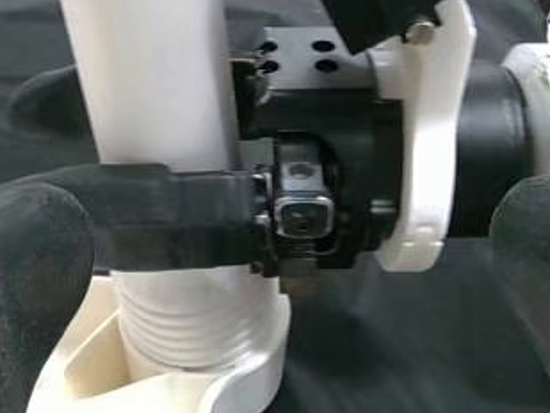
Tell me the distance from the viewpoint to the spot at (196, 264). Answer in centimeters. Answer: Roughly 17.8 centimeters.
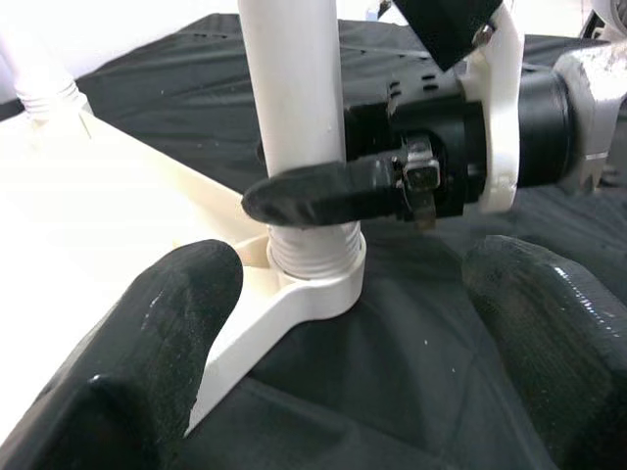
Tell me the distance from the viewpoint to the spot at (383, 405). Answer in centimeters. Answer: Roughly 19.5 centimeters.
